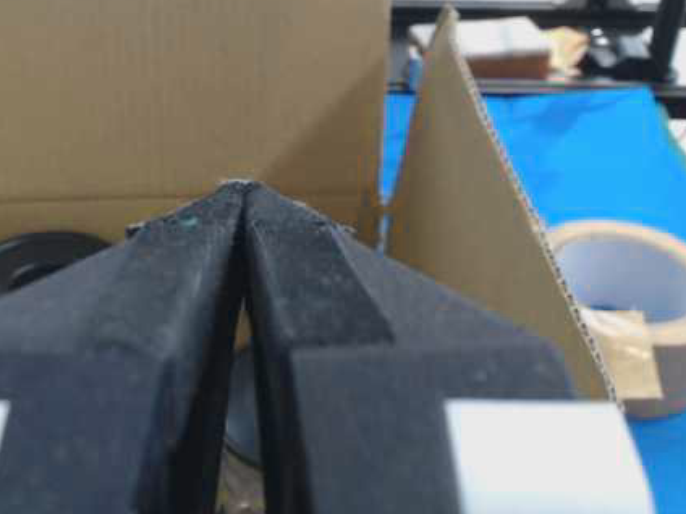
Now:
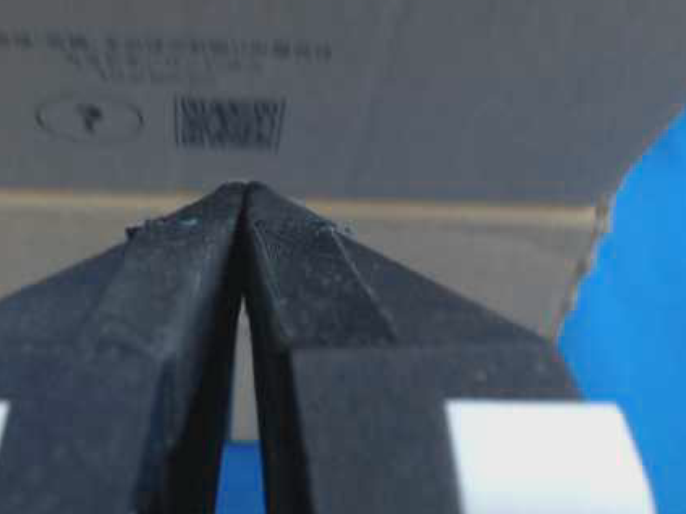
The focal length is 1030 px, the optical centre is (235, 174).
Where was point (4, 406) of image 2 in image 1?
on the gripper
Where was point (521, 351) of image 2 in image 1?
on the gripper
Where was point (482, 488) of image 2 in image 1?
on the gripper
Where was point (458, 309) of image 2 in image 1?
on the gripper
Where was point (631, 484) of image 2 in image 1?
on the gripper
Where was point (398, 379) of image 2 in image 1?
on the gripper
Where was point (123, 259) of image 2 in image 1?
on the gripper
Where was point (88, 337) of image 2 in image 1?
on the gripper
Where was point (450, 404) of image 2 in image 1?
on the gripper
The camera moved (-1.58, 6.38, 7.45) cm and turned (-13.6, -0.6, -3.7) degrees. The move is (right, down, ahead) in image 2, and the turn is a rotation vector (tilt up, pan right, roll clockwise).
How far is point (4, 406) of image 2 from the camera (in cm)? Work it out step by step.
Match in image 1: it moves with the camera, so can't triangulate
Depth ≈ 7.1 cm
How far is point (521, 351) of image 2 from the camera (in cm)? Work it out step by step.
Match in image 1: it moves with the camera, so can't triangulate
Depth ≈ 7.7 cm
